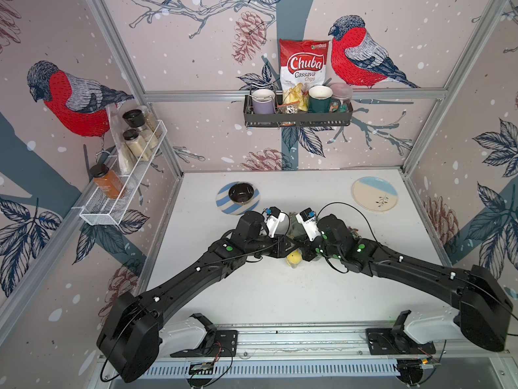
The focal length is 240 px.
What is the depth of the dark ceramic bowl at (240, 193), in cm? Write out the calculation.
Opposite edges: (227, 193), (254, 193)
Real size ≈ 12.0 cm
Apparent size = 254 − 227 = 27 px
Distance from the camera = focal length × real size ÷ apparent size = 240 × 12.0 ÷ 27 = 106.7 cm
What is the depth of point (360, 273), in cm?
58.2
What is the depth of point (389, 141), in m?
1.19
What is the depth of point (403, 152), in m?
1.24
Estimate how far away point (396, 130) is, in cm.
113.6
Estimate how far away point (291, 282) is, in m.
0.87
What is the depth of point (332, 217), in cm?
64.0
